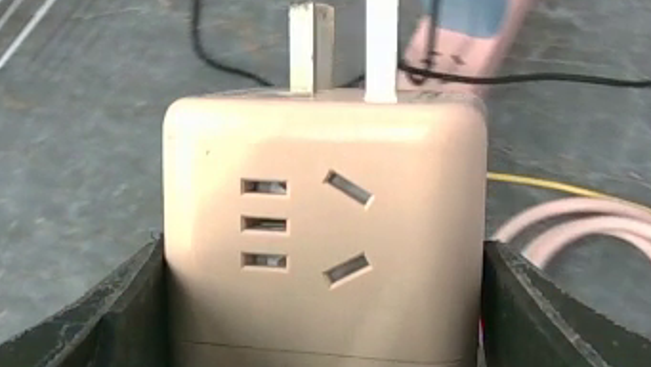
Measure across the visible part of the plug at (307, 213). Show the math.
Physical span ~ 5.5 cm
Endpoints: (165, 213), (483, 213)
Span in the image = 483 - 165 = 318 px
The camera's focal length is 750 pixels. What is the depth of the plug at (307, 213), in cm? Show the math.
Distance = focal length * physical span / span in the image = 750 * 5.5 / 318 = 13.0 cm
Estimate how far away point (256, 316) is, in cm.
12.9
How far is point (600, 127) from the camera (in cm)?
38.3
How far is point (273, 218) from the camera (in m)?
0.13
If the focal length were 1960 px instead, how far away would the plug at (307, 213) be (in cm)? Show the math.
Distance = focal length * physical span / span in the image = 1960 * 5.5 / 318 = 33.9 cm
